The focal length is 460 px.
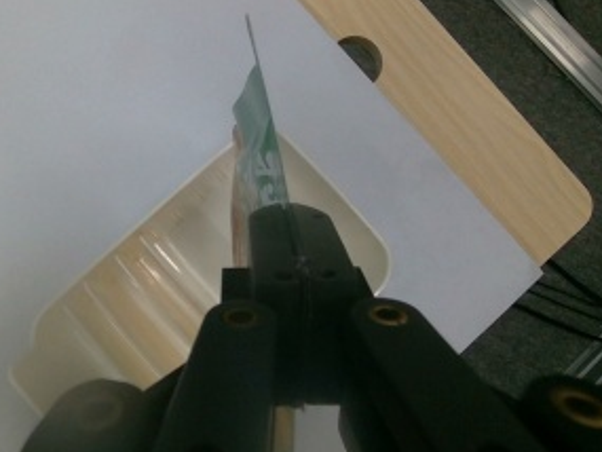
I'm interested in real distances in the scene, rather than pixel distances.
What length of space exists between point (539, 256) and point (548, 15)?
0.97 metres

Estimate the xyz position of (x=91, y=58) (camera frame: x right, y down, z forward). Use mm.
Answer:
(-177, -143, 367)

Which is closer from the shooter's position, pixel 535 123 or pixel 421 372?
pixel 421 372

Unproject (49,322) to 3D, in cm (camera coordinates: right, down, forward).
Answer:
(-18.2, 7.0, 31.3)

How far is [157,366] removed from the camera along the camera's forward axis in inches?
14.24

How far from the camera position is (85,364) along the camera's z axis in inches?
13.75

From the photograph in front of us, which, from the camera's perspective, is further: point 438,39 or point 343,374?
point 438,39

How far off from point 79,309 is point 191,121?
0.18 metres

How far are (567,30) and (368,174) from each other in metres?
1.05

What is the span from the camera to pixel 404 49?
0.43 meters

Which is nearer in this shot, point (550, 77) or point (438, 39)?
point (438, 39)

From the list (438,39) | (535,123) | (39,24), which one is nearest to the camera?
(39,24)

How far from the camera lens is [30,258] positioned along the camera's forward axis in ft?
1.17

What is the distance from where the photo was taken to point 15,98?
357 mm

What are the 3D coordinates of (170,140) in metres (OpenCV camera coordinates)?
(-0.110, -0.072, 0.375)

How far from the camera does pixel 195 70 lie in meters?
0.38

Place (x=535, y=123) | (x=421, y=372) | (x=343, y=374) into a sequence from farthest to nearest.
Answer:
(x=535, y=123), (x=343, y=374), (x=421, y=372)

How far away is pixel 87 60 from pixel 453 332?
383 millimetres

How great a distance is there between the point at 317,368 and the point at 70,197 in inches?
13.40

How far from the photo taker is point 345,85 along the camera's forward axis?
1.306ft

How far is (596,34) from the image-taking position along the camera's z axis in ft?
3.89

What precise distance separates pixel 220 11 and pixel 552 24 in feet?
3.50

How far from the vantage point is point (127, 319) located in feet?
1.18
